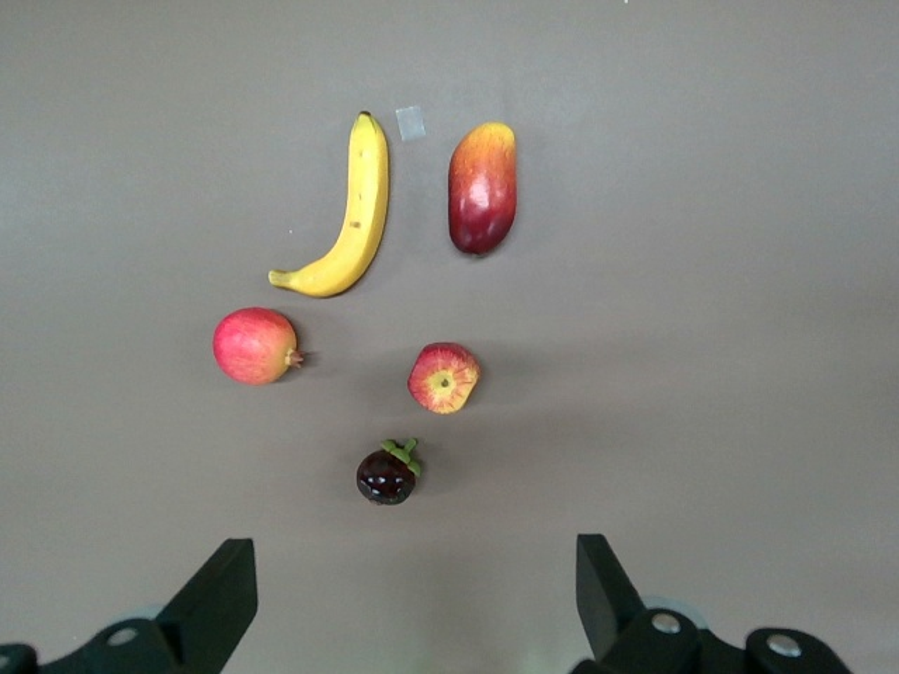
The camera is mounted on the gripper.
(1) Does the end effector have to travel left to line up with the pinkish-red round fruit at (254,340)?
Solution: yes
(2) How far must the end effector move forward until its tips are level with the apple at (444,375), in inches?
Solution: 14.0 in
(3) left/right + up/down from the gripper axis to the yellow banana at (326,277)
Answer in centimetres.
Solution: left: 11.4 cm, up: 9.4 cm
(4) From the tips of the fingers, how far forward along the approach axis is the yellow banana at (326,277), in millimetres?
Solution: 374 mm
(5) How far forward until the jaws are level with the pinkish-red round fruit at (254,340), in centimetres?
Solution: 35.1 cm
